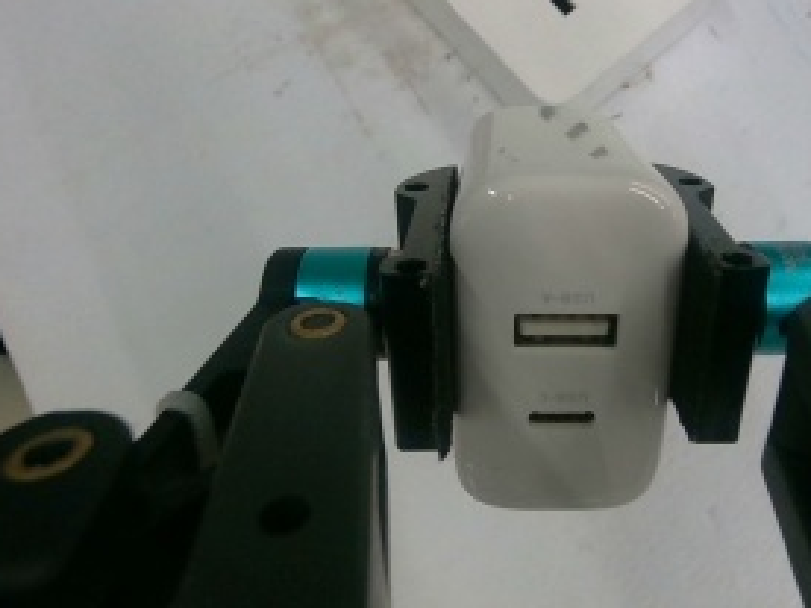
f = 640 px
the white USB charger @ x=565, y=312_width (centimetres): 3.1
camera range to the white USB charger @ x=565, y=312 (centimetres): 9.0
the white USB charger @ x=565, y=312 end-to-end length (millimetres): 62
